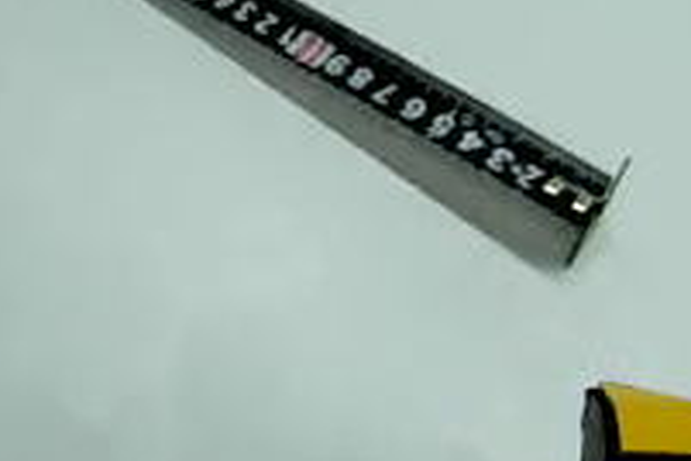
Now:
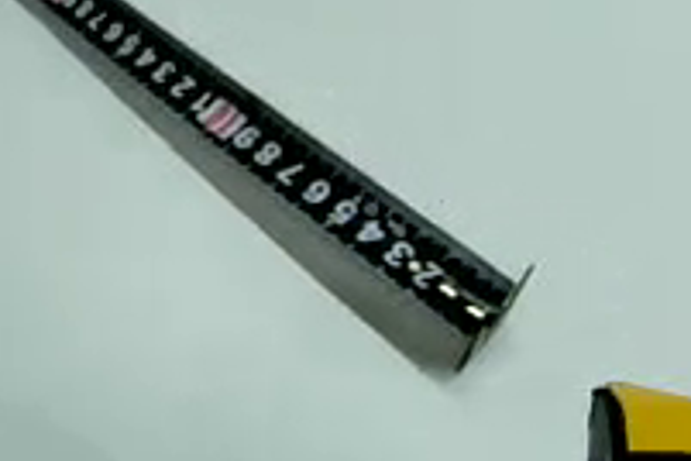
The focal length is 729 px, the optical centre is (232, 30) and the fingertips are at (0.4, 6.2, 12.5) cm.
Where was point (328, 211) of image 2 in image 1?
[427, 125]
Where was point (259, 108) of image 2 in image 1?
[347, 36]
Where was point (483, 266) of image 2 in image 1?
[580, 165]
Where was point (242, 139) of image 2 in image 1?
[333, 66]
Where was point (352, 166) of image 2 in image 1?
[445, 83]
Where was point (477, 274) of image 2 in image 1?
[576, 172]
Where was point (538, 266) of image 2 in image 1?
[632, 161]
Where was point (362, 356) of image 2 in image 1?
[462, 266]
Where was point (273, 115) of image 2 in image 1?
[361, 41]
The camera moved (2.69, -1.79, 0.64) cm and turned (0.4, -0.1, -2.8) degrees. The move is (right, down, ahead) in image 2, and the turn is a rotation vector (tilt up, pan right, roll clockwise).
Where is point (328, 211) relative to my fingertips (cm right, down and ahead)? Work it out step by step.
Same point in image 1: (427, 125)
Lens distortion: small
Corrected for the turn = (427, 125) rotated by (-0.4, 0.1, 2.8) degrees = (424, 140)
Disparity in x = 424 − 328 = 96 px
Pixels from centre = 424 − 232 = 192 px
Depth = (focal length × move right − pixels from centre × move ahead) ÷ disparity = (729 × 2.69 − 192 × 0.64) ÷ 96 = (1961.01 − 122.88) ÷ 96 = 1838.13 ÷ 96 = 19.1 cm
Right of the camera ≈ 2.6 cm
Down from the camera ≈ 4.9 cm
From the fingertips = (right, down, depth) − fingertips = (2.6, 4.9, 19.1) − (0.4, 6.2, 12.5) = (2.2, -1.3, 6.6) cm
Would the fingertips close on that exact spot? no
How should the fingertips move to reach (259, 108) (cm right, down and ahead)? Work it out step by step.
Same point in image 1: (347, 36)
Lens distortion: small
Corrected for the turn = (347, 36) rotated by (-0.4, 0.1, 2.8) degrees = (348, 47)
Disparity in x = 348 − 259 = 89 px
Pixels from centre = 348 − 232 = 116 px
Depth = (focal length × move right − pixels from centre × move ahead) ÷ disparity = (729 × 2.69 − 116 × 0.64) ÷ 89 = (1961.01 − 74.24) ÷ 89 = 1886.77 ÷ 89 = 21.2 cm
Right of the camera = (x − centre x) × depth ÷ focal length = (259 − 232) × 21.2 ÷ 729 = 0.8 cm
Down from the camera = (y − centre y) × depth ÷ focal length = (108 − 30) × 21.2 ÷ 729 = 2.3 cm
From the fingertips = (right, down, depth) − fingertips = (0.8, 2.3, 21.2) − (0.4, 6.2, 12.5) = (0.4, -3.9, 8.7) cm
Would the fingertips close on that exact spot? no
